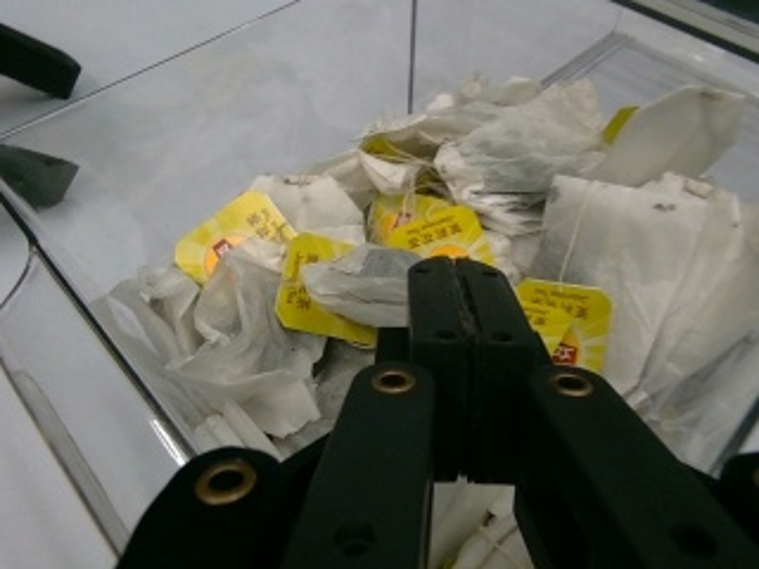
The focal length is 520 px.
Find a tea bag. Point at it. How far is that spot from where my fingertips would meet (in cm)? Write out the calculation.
Where the fingertips would meet: pixel (450, 314), depth ≈ 11.2 cm
Tea bag: pixel (622, 231), depth ≈ 13.5 cm
Forward = object depth - fingertip depth = 13.5 - 11.2 = 2.3 cm
Right of the fingertips ≈ 4.7 cm
Down from the fingertips ≈ -2.0 cm
Straight-line distance = √(forward² + right² + down²) = √(2.3² + 4.7² + (-2.0)²) = 5.6 cm
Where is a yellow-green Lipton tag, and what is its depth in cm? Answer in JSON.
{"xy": [304, 316], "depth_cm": 12.4}
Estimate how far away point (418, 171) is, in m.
0.17
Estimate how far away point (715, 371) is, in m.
0.13
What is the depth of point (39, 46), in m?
0.26
